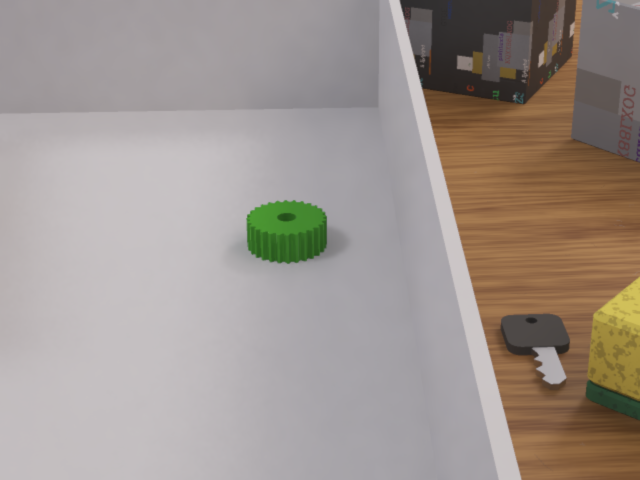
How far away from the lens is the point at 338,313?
1.399 feet

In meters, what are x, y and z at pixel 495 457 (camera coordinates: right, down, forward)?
(0.033, 0.041, 0.236)

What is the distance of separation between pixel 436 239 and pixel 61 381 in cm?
13.3

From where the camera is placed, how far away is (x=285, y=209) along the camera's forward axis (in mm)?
473

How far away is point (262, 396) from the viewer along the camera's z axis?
0.382 metres

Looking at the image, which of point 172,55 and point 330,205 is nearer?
point 330,205

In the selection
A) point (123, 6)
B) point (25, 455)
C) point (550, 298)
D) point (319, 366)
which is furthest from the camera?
point (123, 6)

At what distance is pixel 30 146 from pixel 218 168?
3.60 inches

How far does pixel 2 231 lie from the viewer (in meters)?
0.486

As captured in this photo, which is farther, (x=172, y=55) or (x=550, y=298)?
(x=172, y=55)

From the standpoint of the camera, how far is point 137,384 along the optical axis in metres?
0.389

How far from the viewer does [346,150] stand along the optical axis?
0.554 meters

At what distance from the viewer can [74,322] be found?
0.423 m

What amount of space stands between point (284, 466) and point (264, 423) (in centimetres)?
2.2

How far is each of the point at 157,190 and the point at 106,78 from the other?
0.099 meters

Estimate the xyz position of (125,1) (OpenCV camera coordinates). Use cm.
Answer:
(-9.0, -11.1, 57.6)

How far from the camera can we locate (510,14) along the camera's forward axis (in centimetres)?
59.4

